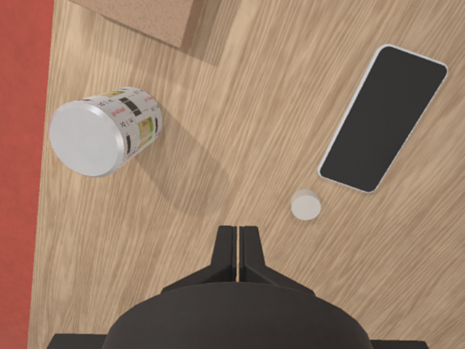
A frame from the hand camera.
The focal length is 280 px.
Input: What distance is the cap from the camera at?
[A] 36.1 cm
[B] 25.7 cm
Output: A
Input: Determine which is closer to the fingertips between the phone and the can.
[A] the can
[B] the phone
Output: A
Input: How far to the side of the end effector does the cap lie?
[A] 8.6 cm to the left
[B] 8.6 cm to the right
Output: B
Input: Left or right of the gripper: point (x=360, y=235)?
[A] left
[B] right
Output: B
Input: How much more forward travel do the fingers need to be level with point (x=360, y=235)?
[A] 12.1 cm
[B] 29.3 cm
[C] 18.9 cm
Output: C
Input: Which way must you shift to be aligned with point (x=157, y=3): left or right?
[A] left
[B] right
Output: A
